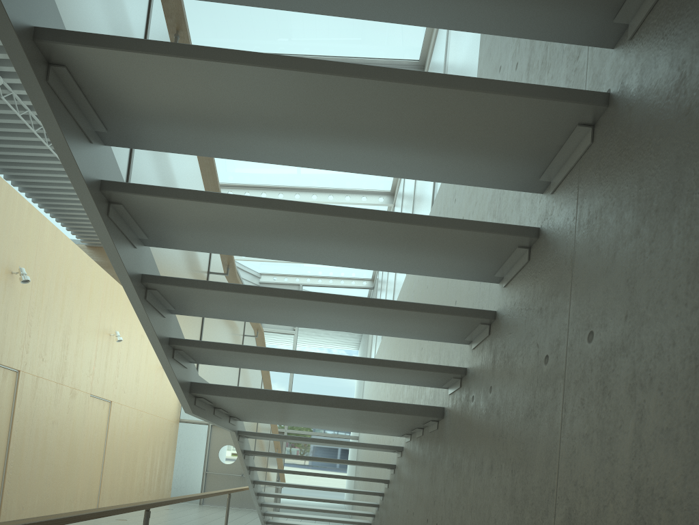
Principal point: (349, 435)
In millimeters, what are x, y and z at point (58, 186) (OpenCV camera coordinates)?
(-4773, -4094, 9507)

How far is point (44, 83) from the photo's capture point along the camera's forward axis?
1573 millimetres

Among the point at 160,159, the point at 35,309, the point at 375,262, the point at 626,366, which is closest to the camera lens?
the point at 626,366

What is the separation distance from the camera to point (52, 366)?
819 cm

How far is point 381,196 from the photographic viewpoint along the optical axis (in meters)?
10.4

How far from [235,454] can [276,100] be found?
13.9m

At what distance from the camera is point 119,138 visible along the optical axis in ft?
6.31

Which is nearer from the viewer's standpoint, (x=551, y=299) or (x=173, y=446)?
(x=551, y=299)

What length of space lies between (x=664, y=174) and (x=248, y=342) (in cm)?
460

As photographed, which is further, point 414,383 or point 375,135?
point 414,383

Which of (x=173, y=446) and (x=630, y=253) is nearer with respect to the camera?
(x=630, y=253)

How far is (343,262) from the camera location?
95.3 inches

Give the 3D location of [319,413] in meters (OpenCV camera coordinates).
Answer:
(-0.20, -0.15, 3.84)

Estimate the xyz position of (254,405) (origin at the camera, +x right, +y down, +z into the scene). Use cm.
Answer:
(-61, -20, 372)

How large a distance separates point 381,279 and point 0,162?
6.89m

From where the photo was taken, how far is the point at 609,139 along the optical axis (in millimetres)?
1509

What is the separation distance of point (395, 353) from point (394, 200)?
457 cm

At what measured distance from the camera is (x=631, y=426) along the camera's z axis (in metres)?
1.25

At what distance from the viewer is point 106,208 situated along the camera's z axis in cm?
204

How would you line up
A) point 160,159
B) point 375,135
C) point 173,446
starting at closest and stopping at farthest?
point 375,135 → point 160,159 → point 173,446

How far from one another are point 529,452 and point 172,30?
215 centimetres

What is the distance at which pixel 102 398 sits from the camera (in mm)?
10060

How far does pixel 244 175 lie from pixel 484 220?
27.1ft
